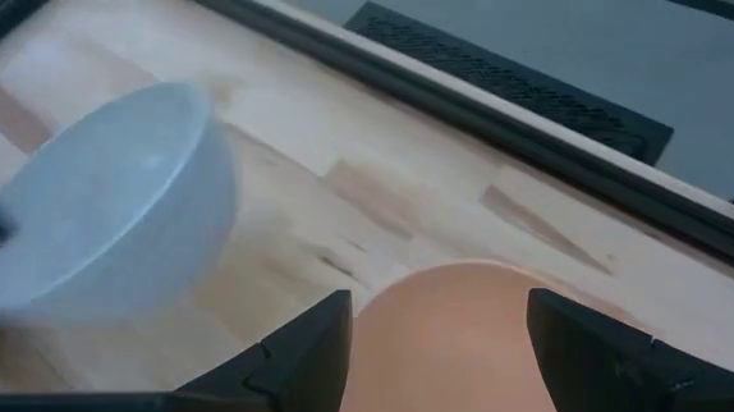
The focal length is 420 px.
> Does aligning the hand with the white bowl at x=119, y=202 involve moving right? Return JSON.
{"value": false}
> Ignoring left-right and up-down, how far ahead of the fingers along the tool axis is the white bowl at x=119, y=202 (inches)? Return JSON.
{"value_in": 5.9}
